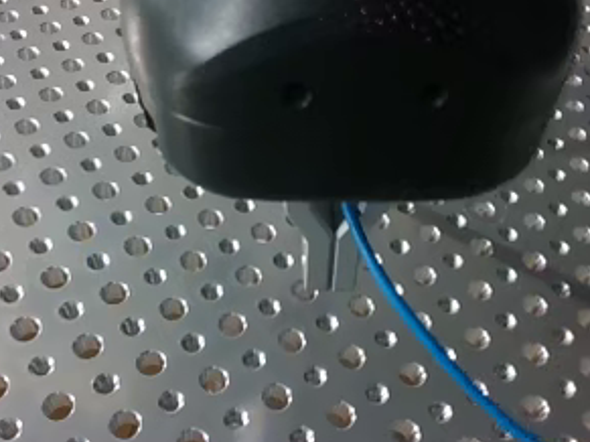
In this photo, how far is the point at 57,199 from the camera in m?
0.221

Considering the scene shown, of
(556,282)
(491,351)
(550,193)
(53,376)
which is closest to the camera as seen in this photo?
(53,376)

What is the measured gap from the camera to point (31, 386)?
178mm

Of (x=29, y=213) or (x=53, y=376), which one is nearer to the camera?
(x=53, y=376)

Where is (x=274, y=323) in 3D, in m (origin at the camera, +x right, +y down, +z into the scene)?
(-0.007, 0.034, 0.202)

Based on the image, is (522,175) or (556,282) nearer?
(556,282)

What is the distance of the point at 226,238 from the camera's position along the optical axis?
0.221 meters

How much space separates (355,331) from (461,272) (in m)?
0.049

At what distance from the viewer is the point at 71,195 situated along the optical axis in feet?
0.731

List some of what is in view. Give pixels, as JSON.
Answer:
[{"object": "single thin blue cable", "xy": [416, 329]}]

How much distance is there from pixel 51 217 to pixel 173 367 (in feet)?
0.238

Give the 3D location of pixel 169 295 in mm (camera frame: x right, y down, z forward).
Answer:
(-42, 25, 203)

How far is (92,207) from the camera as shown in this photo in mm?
221

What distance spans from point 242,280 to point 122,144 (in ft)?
0.249

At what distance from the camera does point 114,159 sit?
23.7 cm

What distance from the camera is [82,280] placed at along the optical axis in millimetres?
202

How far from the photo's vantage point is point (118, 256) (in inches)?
8.25

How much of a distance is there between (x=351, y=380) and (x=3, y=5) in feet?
0.756
